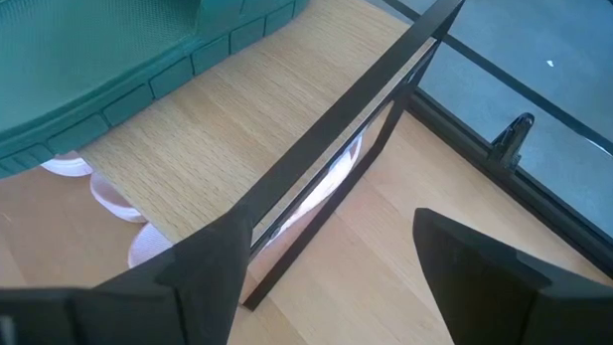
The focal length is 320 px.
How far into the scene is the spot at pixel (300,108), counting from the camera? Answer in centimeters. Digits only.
17.2

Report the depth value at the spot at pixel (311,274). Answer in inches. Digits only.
11.1

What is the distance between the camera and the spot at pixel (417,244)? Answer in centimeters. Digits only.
10.3

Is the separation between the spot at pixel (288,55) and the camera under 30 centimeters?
Yep

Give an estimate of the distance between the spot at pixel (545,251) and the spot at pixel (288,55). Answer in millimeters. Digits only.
310

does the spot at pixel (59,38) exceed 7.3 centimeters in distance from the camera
Yep

